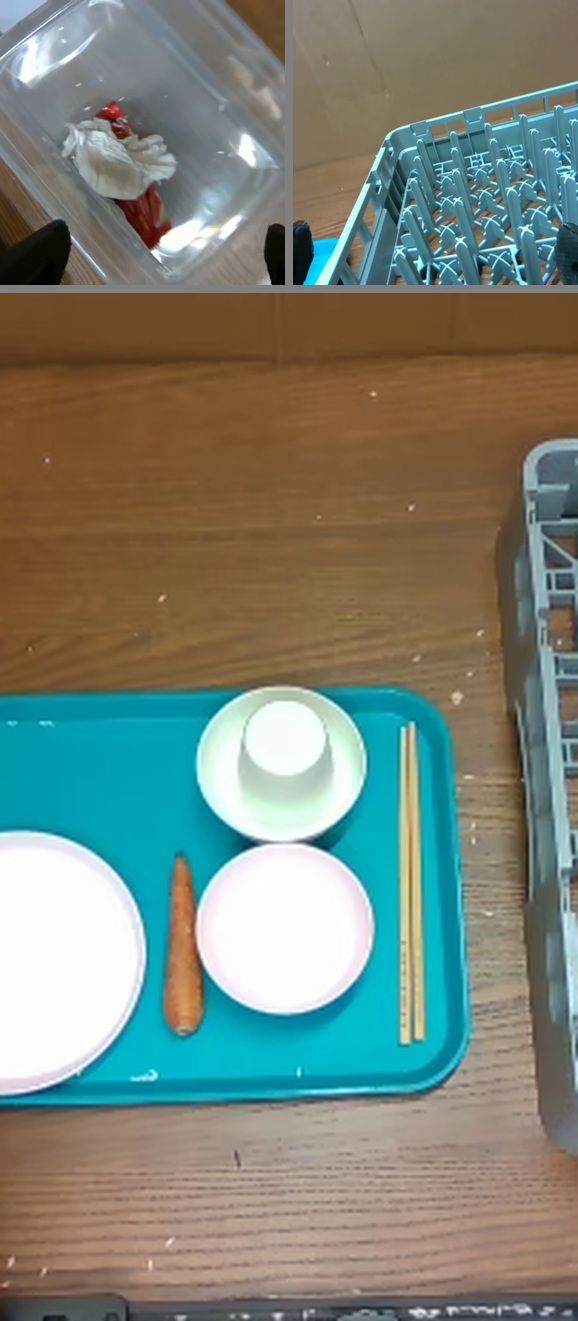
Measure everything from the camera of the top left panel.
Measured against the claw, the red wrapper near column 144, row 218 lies left.
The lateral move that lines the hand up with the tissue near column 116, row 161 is 0.044 metres left.
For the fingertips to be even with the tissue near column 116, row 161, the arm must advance 0.118 metres.
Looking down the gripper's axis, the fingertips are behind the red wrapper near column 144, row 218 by 0.109 metres.
